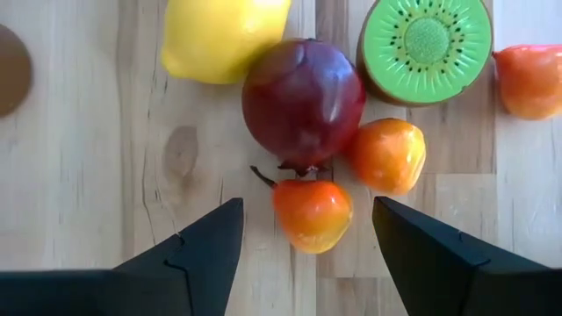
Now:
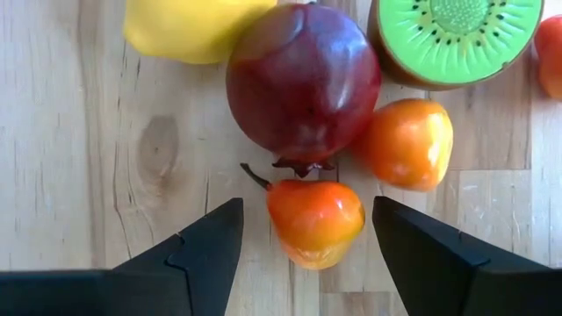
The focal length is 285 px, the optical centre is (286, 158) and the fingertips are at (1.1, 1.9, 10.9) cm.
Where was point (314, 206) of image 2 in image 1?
[312, 201]
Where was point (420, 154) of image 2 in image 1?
[397, 160]
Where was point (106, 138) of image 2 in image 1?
[137, 143]
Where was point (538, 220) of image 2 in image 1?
[503, 217]
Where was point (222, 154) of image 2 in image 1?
[234, 158]
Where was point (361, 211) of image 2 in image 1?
[351, 206]
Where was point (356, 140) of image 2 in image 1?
[346, 148]
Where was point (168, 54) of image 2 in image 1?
[196, 78]
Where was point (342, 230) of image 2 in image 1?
[334, 221]
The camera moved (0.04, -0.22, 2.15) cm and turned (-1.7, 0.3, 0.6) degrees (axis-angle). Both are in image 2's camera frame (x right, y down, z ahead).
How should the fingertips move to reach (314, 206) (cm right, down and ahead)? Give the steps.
In image 1: (312, 201)
Lens distortion: small
Corrected for the turn = (312, 201) rotated by (1.7, -0.3, -0.6) degrees = (311, 192)
Disparity in y = 192 - 206 = -14 px
Pixels from centre = 192 - 158 = 34 px
Depth = (focal length * move down - pixels from centre * move ahead) / disparity = (285 * (-0.22) - 34 * 2.15) / (-14) = (-62.7 - 73.1) / (-14) = -135.8 / (-14) = 9.7 cm
Right of the camera = (x - centre x) * depth / focal length = (314 - 286) * 9.7 / 285 = 1.0 cm
Down from the camera = (y - centre y) * depth / focal length = (206 - 158) * 9.7 / 285 = 1.6 cm
From the fingertips = (right, down, depth) - fingertips = (1.0, 1.6, 9.7) - (1.1, 1.9, 10.9) = (-0.1, -0.3, -1.2) cm
Between the fingers? yes
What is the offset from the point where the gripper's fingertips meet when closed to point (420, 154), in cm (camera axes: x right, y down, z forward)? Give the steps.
In image 1: (397, 160)
Lens distortion: small
Corrected for the turn = (397, 160) rotated by (1.7, -0.3, -0.6) degrees = (395, 150)
Disparity in x = 395 - 420 = -25 px
Pixels from centre = 395 - 286 = 109 px
Depth = (focal length * move right - pixels from centre * move ahead) / disparity = (285 * 0.04 - 109 * 2.15) / (-25) = (11.4 - 234.35) / (-25) = -222.95 / (-25) = 8.9 cm
Right of the camera = (x - centre x) * depth / focal length = (420 - 286) * 8.9 / 285 = 4.2 cm
Down from the camera = (y - centre y) * depth / focal length = (154 - 158) * 8.9 / 285 = -0.1 cm
From the fingertips = (right, down, depth) - fingertips = (4.2, -0.1, 8.9) - (1.1, 1.9, 10.9) = (3.1, -2.0, -2.0) cm
Between the fingers? no
